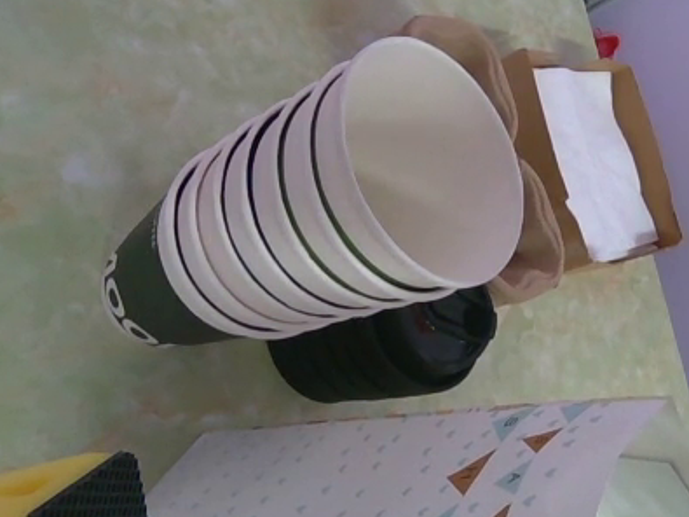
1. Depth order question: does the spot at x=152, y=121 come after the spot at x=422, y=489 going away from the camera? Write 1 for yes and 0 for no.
1
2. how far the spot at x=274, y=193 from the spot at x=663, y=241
Approx. 60 centimetres
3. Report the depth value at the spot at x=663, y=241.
Approx. 71 centimetres
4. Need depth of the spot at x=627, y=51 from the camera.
Approx. 84 centimetres
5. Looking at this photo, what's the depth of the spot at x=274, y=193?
Approx. 23 centimetres
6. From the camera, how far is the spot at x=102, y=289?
Approx. 37 centimetres
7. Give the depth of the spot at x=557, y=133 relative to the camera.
Approx. 63 centimetres
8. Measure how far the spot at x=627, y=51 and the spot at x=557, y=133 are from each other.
Approx. 31 centimetres
